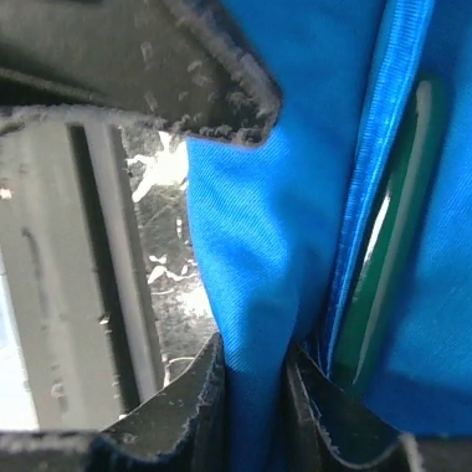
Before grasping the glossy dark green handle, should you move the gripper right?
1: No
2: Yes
2: Yes
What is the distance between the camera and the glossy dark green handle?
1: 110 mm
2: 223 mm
1: 110 mm
